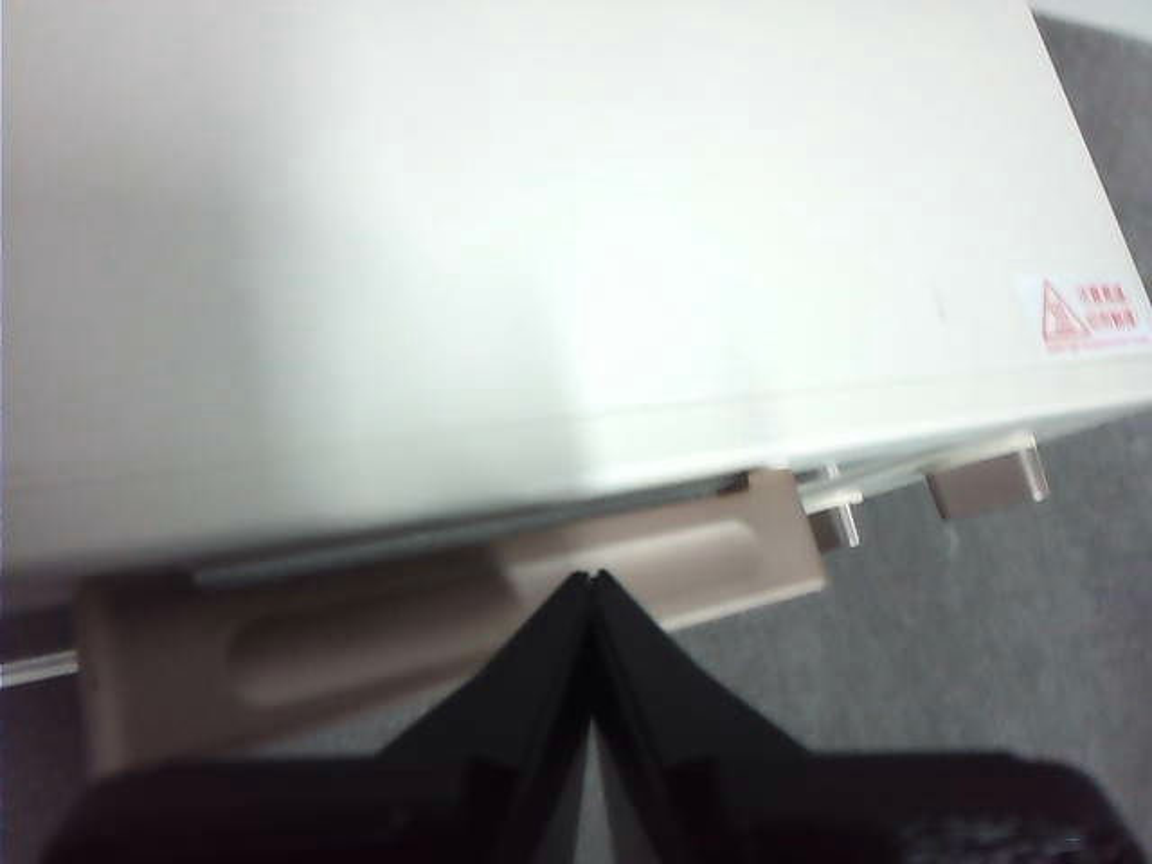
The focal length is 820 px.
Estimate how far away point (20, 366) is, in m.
0.112
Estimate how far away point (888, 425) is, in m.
0.182
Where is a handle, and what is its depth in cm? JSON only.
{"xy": [470, 603], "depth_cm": 14.0}
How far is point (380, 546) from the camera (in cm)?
14.4
